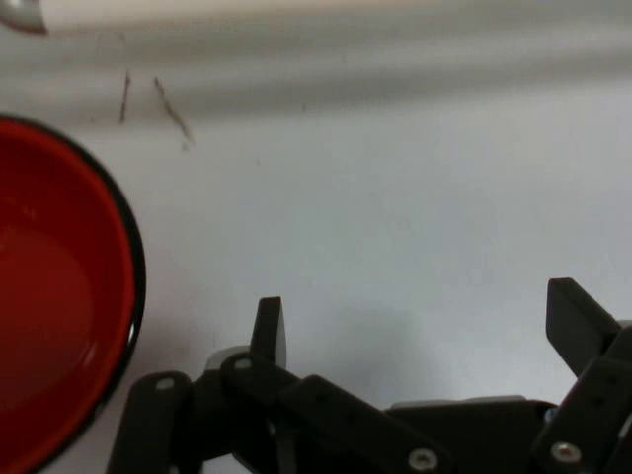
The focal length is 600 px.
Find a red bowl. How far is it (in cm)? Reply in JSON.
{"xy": [54, 296], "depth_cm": 25.9}
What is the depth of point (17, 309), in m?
0.257
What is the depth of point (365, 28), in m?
0.323
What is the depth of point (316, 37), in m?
0.321
